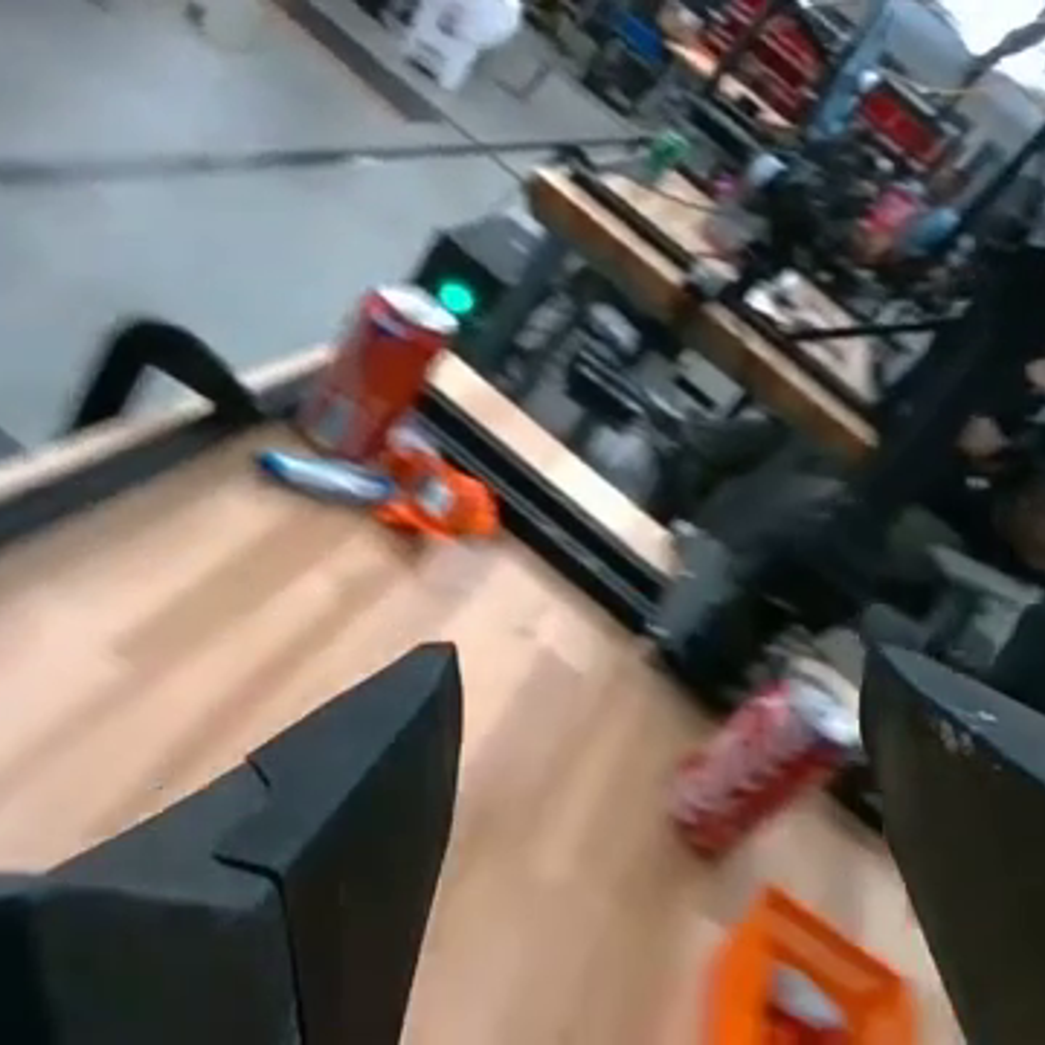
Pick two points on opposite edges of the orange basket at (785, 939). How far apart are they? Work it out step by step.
Physical size ≈ 9.9 cm
Edges: (715, 966), (883, 966)
Size in pixels = 883 − 715 = 168 px
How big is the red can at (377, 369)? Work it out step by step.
Physical size ≈ 12.7 cm
Edges: (330, 453), (421, 291)
Size in pixels = √((421 − 330)² + (453 − 291)²) = 186 px
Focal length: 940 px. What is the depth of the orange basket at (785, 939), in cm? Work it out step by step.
Depth = focal length × physical size ÷ size in pixels = 940 × 9.9 ÷ 168 = 55.4 cm
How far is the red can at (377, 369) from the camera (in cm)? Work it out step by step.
Depth = focal length × physical size ÷ size in pixels = 940 × 12.7 ÷ 186 = 64.2 cm
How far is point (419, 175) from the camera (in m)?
3.922
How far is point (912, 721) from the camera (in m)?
0.092
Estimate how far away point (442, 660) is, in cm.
9.8
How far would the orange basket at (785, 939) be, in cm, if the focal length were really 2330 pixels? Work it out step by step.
Depth = focal length × physical size ÷ size in pixels = 2330 × 9.9 ÷ 168 = 137.3 cm
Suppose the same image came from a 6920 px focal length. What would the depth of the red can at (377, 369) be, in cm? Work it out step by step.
Depth = focal length × physical size ÷ size in pixels = 6920 × 12.7 ÷ 186 = 472.5 cm
